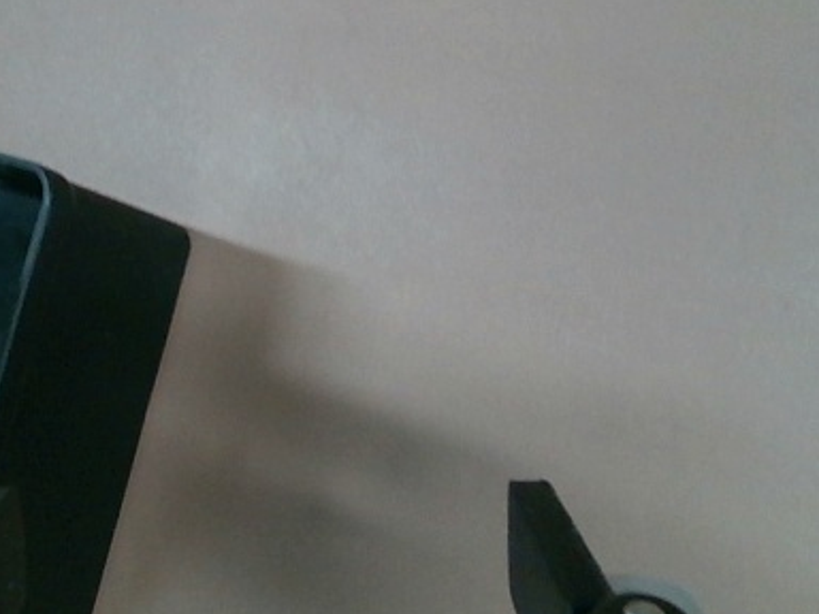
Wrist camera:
- box (x, y): x=94, y=327
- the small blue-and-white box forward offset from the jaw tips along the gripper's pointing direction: not in the image
